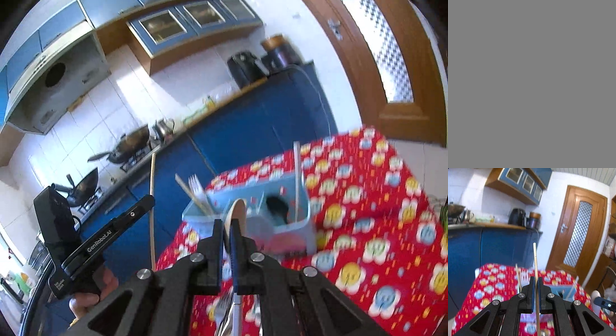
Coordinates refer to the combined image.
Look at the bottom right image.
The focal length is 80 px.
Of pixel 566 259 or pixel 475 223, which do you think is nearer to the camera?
pixel 475 223

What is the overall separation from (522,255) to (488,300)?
106.9 centimetres

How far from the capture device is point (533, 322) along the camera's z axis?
0.188m

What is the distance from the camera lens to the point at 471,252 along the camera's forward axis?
522 millimetres

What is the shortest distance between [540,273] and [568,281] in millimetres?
185

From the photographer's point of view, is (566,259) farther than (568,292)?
Yes

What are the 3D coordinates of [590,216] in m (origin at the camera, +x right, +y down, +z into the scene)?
(1.059, -0.669, 1.167)

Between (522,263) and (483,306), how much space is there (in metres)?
1.186

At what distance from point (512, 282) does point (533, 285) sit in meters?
0.296

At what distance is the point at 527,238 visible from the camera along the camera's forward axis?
122.8cm

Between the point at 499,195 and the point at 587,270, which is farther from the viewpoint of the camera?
the point at 587,270

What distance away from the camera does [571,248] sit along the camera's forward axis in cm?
143.3

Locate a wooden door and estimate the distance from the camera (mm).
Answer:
(578, 240), 1352 mm

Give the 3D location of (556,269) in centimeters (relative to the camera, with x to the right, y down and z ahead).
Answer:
(49.4, 34.6, 160.7)

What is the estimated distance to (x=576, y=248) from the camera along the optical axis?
4.555 feet

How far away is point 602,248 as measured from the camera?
43.20 inches

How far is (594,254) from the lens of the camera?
4.070 ft

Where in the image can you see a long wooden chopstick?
(535, 259)

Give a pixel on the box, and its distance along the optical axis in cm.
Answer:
[566,289], 25.0 cm

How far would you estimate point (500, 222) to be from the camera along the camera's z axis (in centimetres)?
102.3
